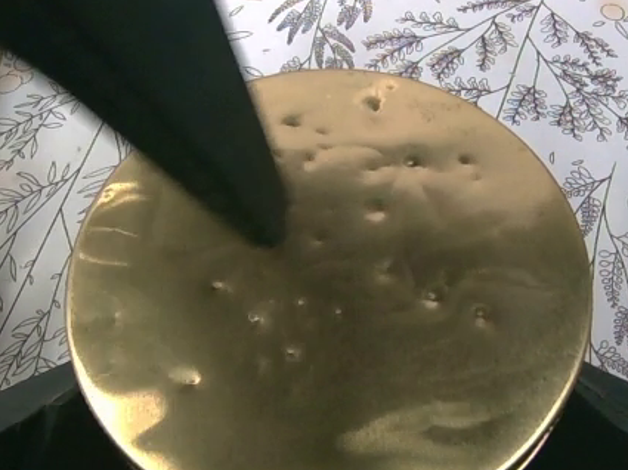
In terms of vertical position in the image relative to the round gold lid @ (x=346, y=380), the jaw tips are further up.
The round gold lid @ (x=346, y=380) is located 71 millimetres from the end effector's fingertips.
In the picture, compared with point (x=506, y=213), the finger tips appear lower.
